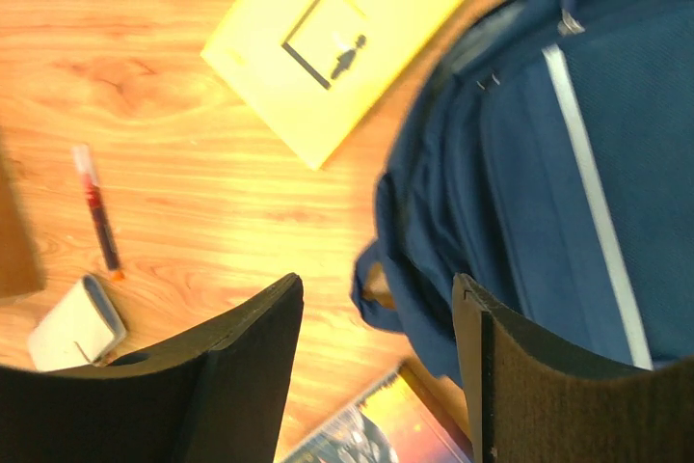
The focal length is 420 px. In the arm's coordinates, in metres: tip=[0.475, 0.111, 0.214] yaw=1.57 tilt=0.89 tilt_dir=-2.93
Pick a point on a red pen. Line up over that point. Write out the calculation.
Red pen: pixel (99, 217)
Where the gripper would land: (432, 260)
Offset right in the image ≈ -0.348 m
Offset up in the image ≈ 0.033 m
Image right, in the arm's axes = (cos(yaw), sin(yaw)) = (cos(1.57), sin(1.57)) = (0.001, 1.000)
Image up, in the arm's axes = (-sin(yaw), cos(yaw)) = (-1.000, 0.001)
Move = offset right · image right + offset up · image up = -0.348 · (0.001, 1.000) + 0.033 · (-1.000, 0.001) = (-0.033, -0.348) m
New position = tip + move = (0.475, 0.111) + (-0.033, -0.348) = (0.442, -0.237) m
Distance to move = √((-0.033)² + (-0.348)²) = 0.350 m
Lined up to begin with (within 0.02 m)? 0.350 ≥ 0.02, so no
